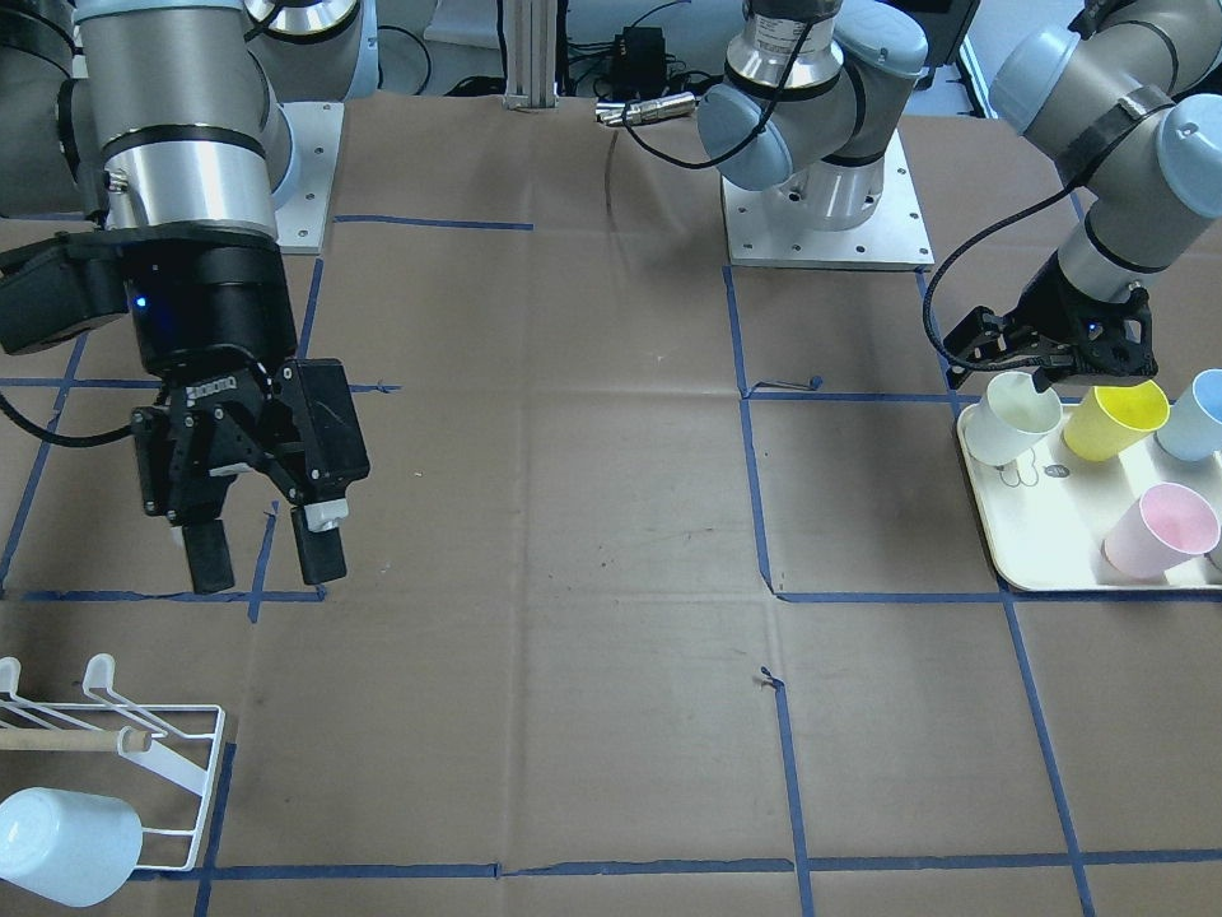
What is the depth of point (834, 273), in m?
1.083
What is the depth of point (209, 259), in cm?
41.5
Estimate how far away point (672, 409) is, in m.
0.973
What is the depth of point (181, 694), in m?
0.795
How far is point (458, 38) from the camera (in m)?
2.297
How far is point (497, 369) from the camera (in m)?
0.988
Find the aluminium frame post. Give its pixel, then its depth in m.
(530, 26), 1.090 m
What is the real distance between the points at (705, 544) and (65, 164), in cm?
62.2
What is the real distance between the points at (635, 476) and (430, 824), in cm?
38.6
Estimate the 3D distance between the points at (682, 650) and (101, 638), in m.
0.536
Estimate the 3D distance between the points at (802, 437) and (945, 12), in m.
1.613
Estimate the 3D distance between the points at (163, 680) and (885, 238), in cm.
93.3
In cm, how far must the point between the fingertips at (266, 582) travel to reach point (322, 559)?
5.7
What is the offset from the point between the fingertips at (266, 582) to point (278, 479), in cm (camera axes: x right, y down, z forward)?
1.8, -5.3, -3.4
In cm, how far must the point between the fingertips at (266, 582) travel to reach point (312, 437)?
9.7
